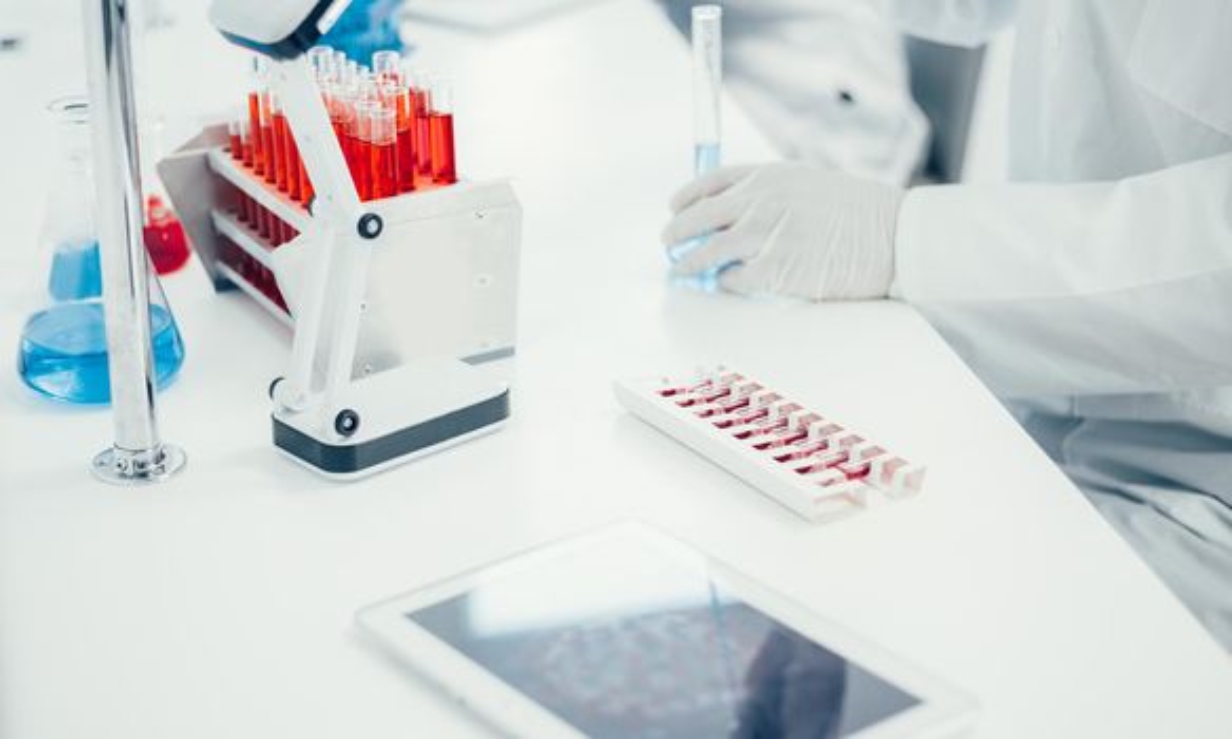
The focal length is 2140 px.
### Tell me the distance from the viewpoint to the white latex glove.
Approx. 1.31 metres

### What's the length of the vector from the white tray of ampoules at <773, 442> to the blue liquid in flask at <85, 351>?
Approx. 0.37 metres

### I need to know: is the blue liquid in flask at <85, 351> over 0.5 metres from the camera? Return a boolean.
True

### Which object has the greater depth, the test tube rack at <408, 271> or the spot at pixel <792, 186>?
The spot at pixel <792, 186>

### Determine whether the spot at pixel <1076, 159> is positioned farther from the camera than the glass beaker at <81, 283>. Return a boolean.
True

